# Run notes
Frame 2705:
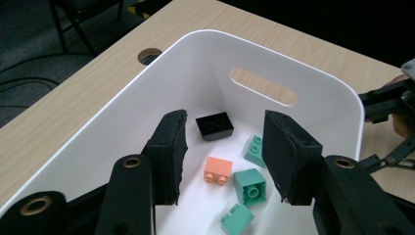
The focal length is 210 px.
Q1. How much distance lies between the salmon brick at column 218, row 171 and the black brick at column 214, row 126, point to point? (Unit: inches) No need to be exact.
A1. 3 inches.

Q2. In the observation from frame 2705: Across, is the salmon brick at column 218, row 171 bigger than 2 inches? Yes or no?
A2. No.

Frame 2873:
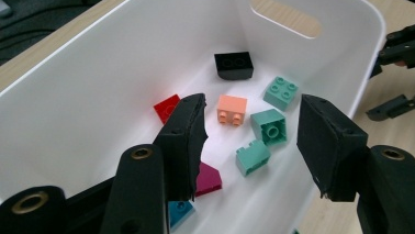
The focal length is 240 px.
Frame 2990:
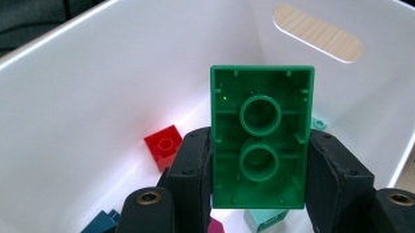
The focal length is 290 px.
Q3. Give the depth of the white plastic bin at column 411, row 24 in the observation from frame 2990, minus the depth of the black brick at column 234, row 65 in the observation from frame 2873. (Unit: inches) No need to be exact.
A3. -5 inches.

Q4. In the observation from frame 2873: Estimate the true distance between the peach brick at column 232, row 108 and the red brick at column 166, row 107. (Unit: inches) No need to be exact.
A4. 3 inches.

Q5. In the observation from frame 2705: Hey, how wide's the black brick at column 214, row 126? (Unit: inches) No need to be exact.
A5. 2 inches.

